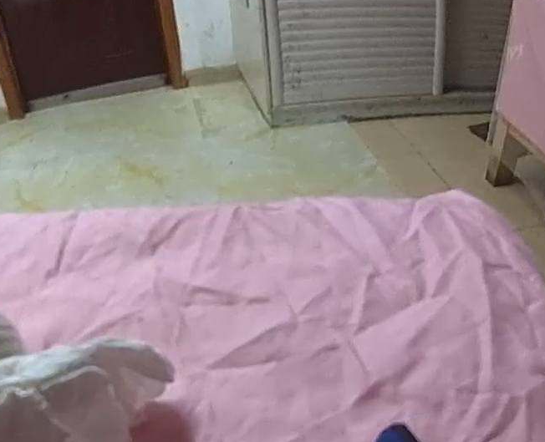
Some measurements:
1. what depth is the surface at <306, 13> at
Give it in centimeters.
183.7 cm
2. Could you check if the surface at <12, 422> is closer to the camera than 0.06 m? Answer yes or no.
no
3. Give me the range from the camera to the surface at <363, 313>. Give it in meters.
0.209 m
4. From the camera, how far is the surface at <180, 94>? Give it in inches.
94.8 in
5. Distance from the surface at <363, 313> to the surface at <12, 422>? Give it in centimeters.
14.1 cm
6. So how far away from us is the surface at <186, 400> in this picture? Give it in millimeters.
181 mm
